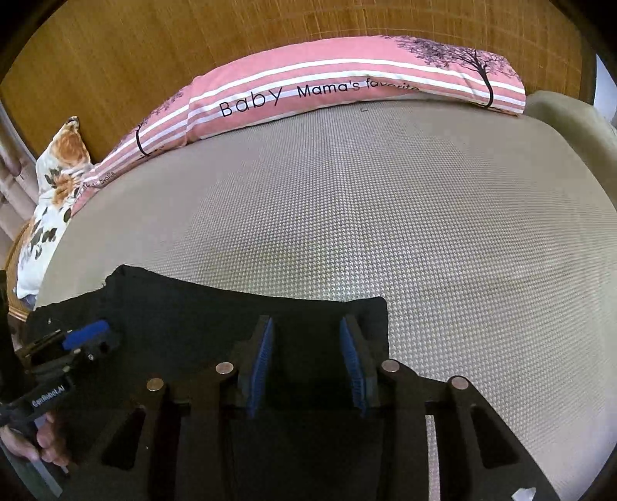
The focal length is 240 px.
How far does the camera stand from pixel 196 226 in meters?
0.216

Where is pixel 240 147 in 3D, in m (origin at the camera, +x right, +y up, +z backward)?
(-0.087, 0.151, -0.278)

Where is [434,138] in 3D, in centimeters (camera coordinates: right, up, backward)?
(14.2, 13.8, -21.2)

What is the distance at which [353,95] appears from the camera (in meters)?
0.257

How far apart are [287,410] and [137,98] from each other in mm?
705

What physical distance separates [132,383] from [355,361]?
0.182 meters

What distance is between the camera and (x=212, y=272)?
0.182 m

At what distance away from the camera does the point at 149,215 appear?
25.5 centimetres

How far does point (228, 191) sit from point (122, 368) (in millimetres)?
204

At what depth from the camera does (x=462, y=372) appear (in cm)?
10.5

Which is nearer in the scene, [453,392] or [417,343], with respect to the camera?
[453,392]

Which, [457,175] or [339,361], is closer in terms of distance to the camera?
[339,361]

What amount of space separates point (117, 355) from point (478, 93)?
1.745 feet

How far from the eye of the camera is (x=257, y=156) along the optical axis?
255 mm

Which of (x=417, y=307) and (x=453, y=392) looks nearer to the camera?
(x=453, y=392)

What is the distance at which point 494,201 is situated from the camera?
0.156m

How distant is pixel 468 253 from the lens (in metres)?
0.140

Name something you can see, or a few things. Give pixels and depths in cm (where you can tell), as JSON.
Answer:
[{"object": "wooden headboard", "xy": [154, 46]}, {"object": "mattress", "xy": [424, 231], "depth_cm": 15.8}, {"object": "pants", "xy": [216, 316], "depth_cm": 15.1}, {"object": "long pink striped pillow", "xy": [347, 89], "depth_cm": 24.7}, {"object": "floral cushion", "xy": [54, 181]}]
